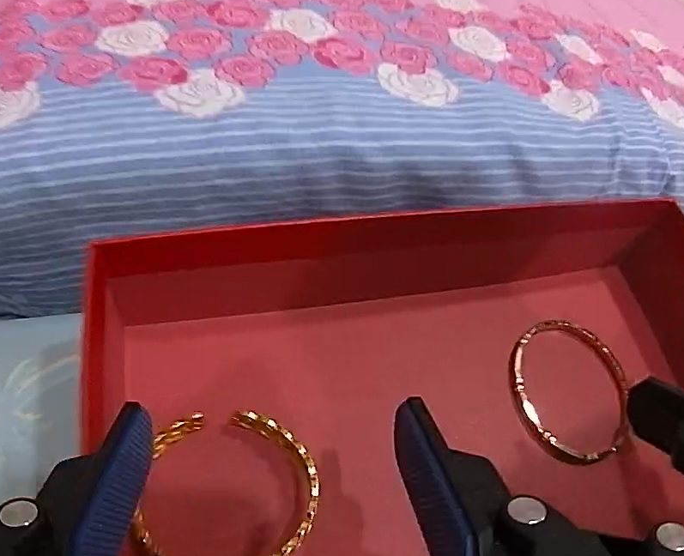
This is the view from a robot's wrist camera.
Q: Please report the distance between the lens and pixel (202, 133).
Options: 371 mm | 108 mm | 200 mm | 687 mm
A: 200 mm
Q: What's the depth of pixel (646, 388) in this frame?
Options: 127 mm | 70 mm
A: 127 mm
Q: Which one's further back, pixel (95, 526) or pixel (565, 415)?
Options: pixel (565, 415) | pixel (95, 526)
A: pixel (565, 415)
Q: So which is further, pixel (279, 22) or pixel (480, 227)?
Options: pixel (279, 22) | pixel (480, 227)
A: pixel (279, 22)
Q: Looking at this photo, what's the depth of pixel (512, 413)?
Options: 188 mm | 313 mm
A: 188 mm
